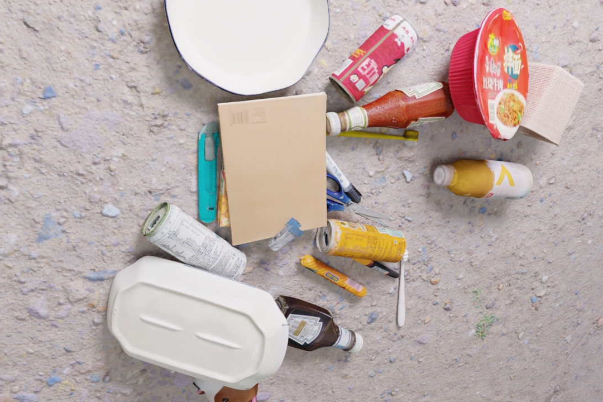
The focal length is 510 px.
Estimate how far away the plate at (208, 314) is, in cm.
71.1
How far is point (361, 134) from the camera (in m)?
0.785
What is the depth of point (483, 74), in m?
0.749
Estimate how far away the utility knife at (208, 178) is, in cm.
71.6
